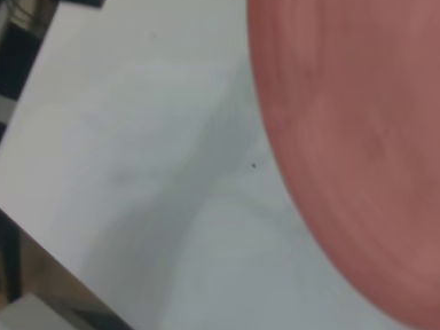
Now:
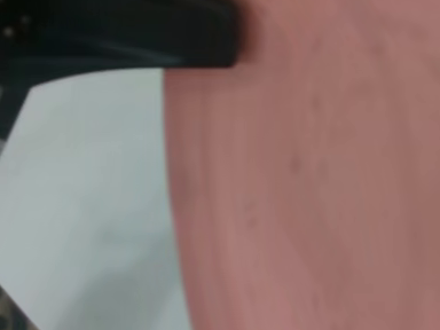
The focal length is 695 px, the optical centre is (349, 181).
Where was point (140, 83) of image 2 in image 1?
[172, 33]
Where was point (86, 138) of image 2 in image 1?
[117, 87]
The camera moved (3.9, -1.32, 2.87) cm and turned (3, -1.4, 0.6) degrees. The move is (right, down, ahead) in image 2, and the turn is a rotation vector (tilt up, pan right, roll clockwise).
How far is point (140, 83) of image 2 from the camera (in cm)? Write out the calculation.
In image 1: (172, 33)
Lens distortion: small
With the camera's turn undone = (172, 33) rotated by (-3, 1.4, -0.6) degrees = (190, 73)
Disparity in x = 190 - 140 = 50 px
Pixels from centre = 190 - 349 = -159 px
Depth = (focal length × move right - pixels from centre × move ahead) / disparity = (695 × 3.9 - (-159) × 2.87) / 50 = (2710.5 - (-456.33)) / 50 = 3166.83 / 50 = 63.3 cm
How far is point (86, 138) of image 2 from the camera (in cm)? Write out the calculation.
In image 1: (117, 87)
Lens distortion: small
With the camera's turn undone = (117, 87) rotated by (-3, 1.4, -0.6) degrees = (136, 127)
Disparity in x = 136 - 86 = 50 px
Pixels from centre = 136 - 349 = -213 px
Depth = (focal length × move right - pixels from centre × move ahead) / disparity = (695 × 3.9 - (-213) × 2.87) / 50 = (2710.5 - (-611.31)) / 50 = 3321.81 / 50 = 66.4 cm
